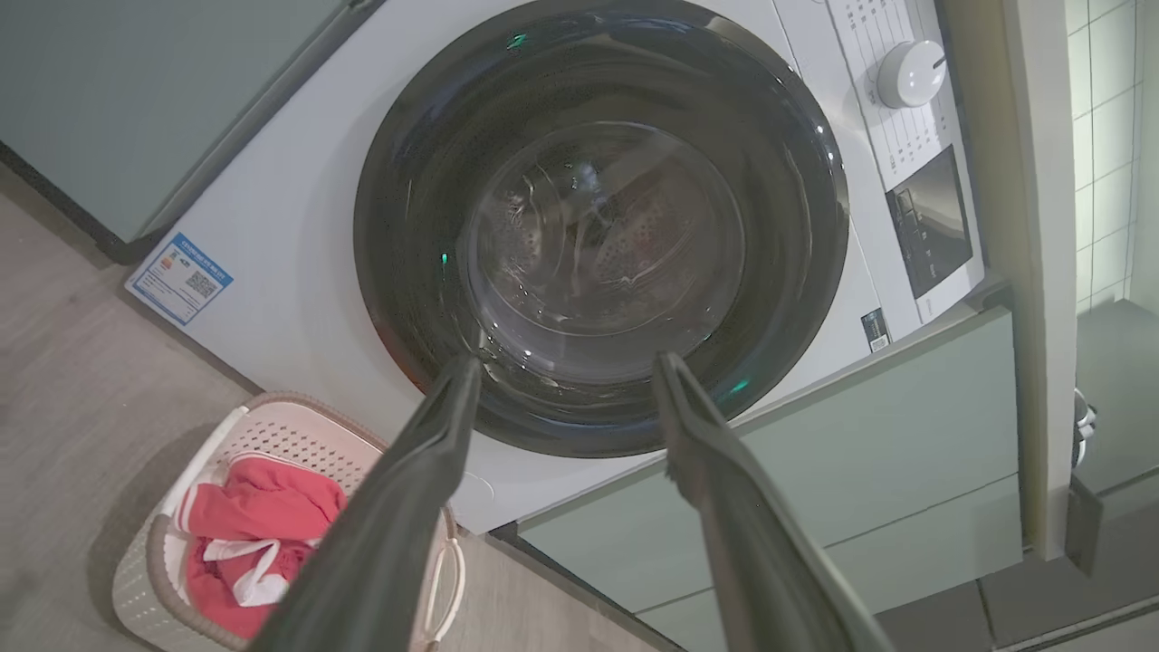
grip width for the control dial:
66 mm
direct distance the control dial–the door:
316 mm
